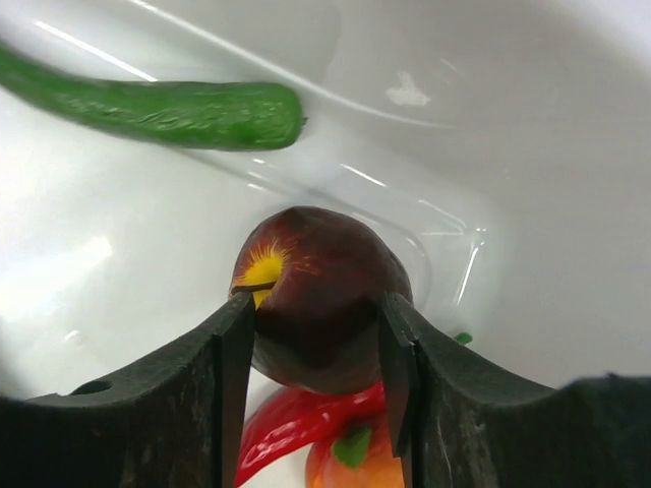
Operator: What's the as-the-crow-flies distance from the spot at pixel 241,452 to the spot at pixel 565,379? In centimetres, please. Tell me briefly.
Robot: 14.8 centimetres or so.
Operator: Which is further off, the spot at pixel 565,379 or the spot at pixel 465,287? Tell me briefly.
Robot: The spot at pixel 465,287 is further.
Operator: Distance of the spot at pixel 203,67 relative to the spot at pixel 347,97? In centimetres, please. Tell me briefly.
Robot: Just about 6.1 centimetres.
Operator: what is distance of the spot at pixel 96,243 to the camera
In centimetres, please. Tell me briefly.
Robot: I'd say 19.9 centimetres.
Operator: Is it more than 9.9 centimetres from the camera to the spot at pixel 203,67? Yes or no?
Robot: Yes
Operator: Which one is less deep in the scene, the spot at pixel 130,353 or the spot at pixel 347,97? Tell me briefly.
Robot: Going with the spot at pixel 347,97.
